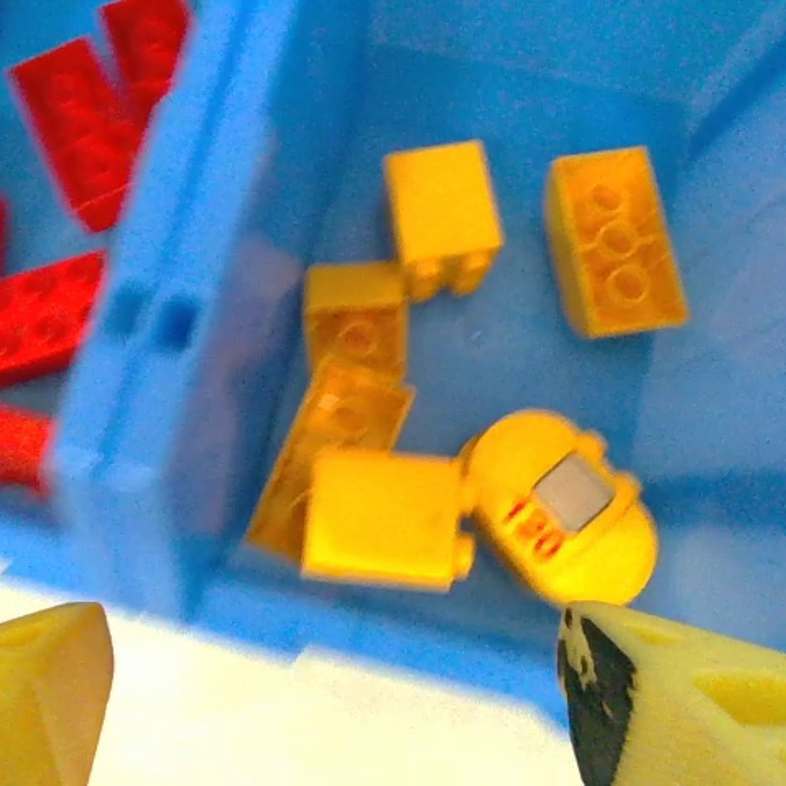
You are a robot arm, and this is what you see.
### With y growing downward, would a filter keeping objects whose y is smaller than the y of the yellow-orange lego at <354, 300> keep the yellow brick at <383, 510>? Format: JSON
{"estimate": "no"}

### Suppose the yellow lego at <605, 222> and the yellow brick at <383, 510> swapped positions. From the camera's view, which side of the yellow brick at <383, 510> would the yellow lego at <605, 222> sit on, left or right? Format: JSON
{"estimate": "left"}

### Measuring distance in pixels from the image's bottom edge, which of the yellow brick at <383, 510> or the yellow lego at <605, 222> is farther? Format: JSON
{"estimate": "the yellow lego"}

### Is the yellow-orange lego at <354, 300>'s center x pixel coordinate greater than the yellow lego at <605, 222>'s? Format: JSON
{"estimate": "no"}

